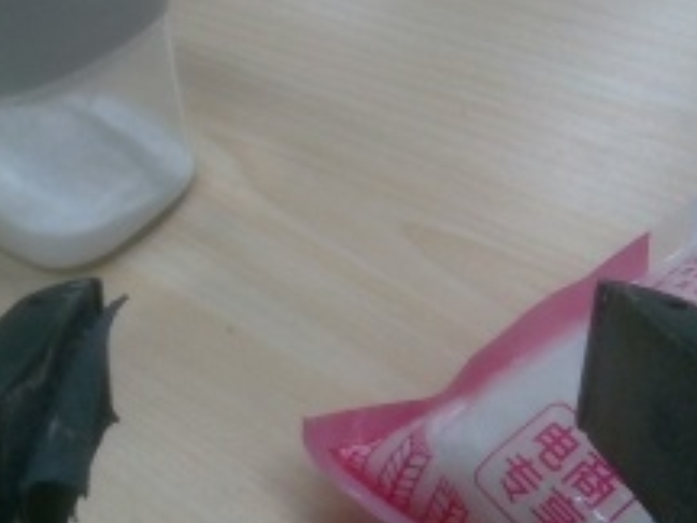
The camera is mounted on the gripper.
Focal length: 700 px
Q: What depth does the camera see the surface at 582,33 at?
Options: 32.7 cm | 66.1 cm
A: 32.7 cm
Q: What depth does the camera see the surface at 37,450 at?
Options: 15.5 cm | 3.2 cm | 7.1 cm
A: 7.1 cm
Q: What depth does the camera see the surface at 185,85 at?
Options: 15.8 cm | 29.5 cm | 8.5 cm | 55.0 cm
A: 29.5 cm
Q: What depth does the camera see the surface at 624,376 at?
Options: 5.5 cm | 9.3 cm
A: 9.3 cm
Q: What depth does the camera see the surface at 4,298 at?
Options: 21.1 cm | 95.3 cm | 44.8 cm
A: 21.1 cm
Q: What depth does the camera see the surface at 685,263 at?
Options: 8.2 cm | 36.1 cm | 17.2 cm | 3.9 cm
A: 17.2 cm
